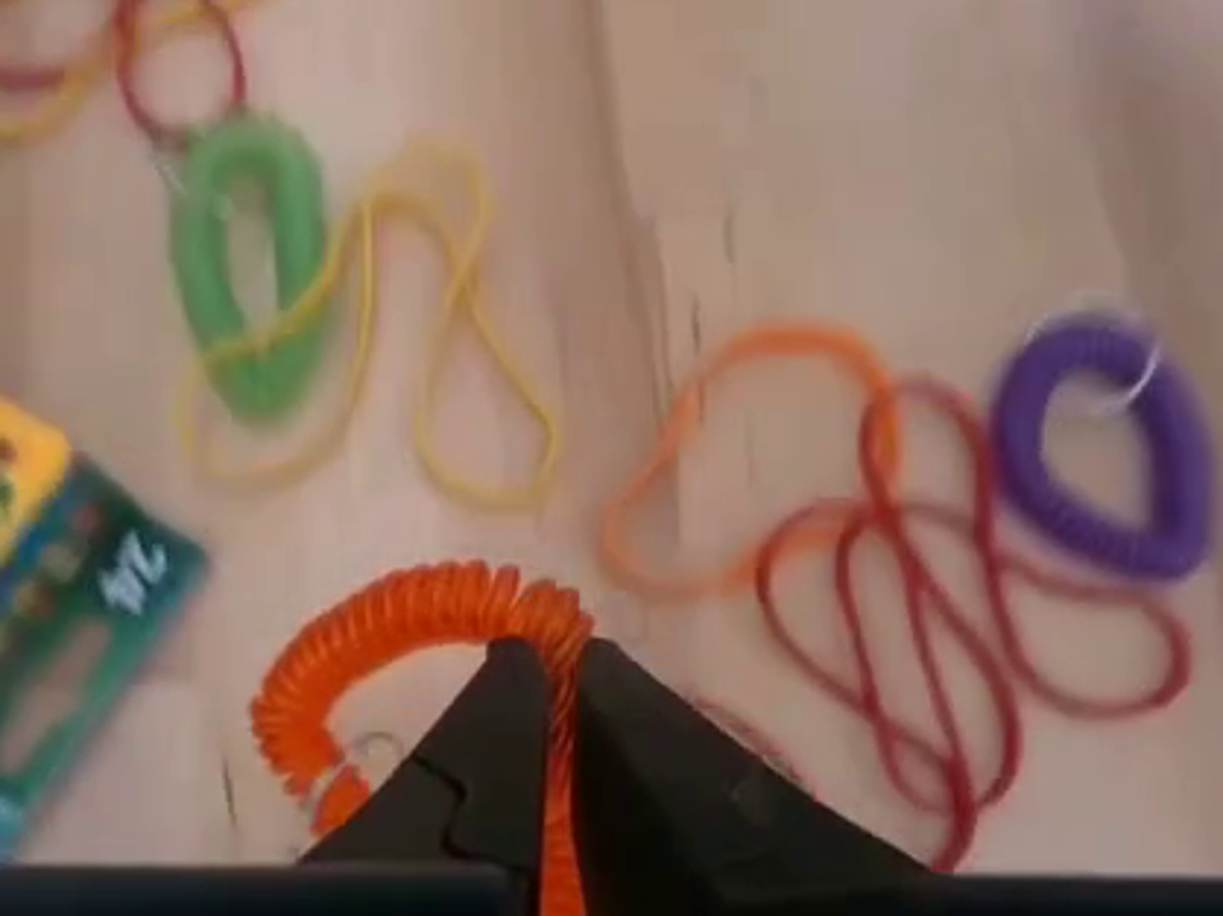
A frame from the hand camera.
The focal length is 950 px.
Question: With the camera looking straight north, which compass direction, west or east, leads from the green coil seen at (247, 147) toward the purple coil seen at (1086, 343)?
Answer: East.

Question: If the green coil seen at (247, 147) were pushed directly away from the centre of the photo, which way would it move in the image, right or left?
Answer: Left.

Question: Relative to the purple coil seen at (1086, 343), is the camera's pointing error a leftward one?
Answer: Yes.

